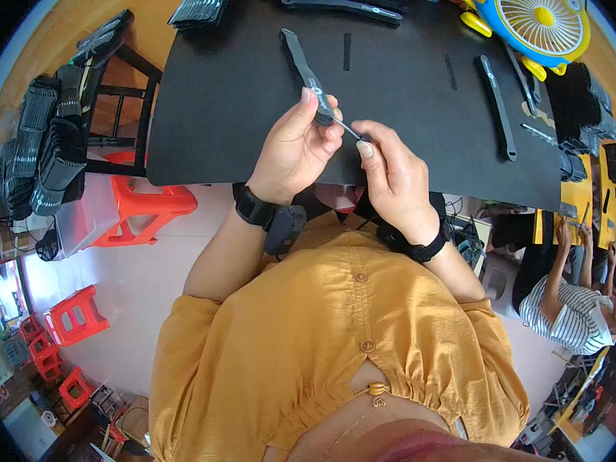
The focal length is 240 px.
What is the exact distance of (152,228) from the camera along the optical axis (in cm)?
92.4

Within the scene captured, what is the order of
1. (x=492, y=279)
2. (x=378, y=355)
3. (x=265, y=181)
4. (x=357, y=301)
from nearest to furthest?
1. (x=378, y=355)
2. (x=357, y=301)
3. (x=265, y=181)
4. (x=492, y=279)

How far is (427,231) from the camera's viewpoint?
0.264 meters

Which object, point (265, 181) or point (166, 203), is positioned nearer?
point (265, 181)

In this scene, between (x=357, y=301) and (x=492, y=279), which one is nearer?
(x=357, y=301)

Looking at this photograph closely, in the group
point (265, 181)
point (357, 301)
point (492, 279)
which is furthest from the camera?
point (492, 279)

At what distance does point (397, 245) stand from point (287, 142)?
0.203m

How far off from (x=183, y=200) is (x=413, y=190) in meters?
0.978

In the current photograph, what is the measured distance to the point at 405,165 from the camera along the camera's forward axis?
0.222 m

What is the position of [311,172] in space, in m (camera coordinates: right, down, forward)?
(0.004, -0.070, 0.278)

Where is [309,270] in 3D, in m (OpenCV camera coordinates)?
(0.002, 0.042, 0.253)

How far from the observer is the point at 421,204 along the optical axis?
248mm

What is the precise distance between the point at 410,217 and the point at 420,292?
3.38 inches

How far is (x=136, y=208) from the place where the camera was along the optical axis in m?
0.769

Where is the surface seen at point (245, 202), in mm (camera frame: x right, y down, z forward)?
(-74, -34, 271)

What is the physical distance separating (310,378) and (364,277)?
12.4 cm

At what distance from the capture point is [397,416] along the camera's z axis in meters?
0.138

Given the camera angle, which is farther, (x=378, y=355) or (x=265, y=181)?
(x=265, y=181)

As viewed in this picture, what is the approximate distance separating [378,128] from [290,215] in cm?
13.2

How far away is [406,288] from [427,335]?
5.6 centimetres

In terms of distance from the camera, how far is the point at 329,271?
0.834ft

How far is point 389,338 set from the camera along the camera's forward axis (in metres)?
0.195

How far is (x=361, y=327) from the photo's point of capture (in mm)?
213
